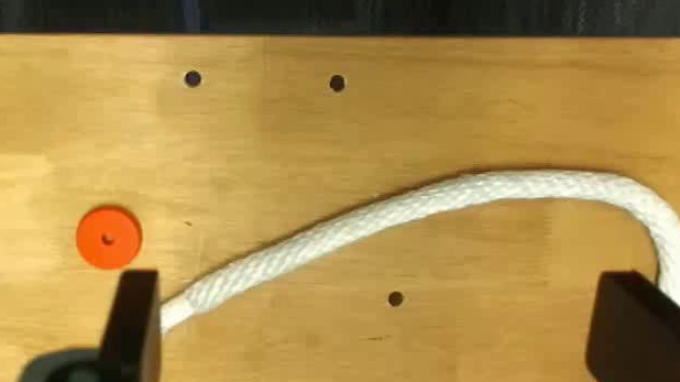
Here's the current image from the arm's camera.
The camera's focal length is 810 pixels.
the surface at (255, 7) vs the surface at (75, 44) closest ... surface at (75, 44)
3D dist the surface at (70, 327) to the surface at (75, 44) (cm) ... 16.9
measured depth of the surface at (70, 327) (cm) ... 47.0
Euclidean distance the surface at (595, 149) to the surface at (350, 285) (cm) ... 16.0
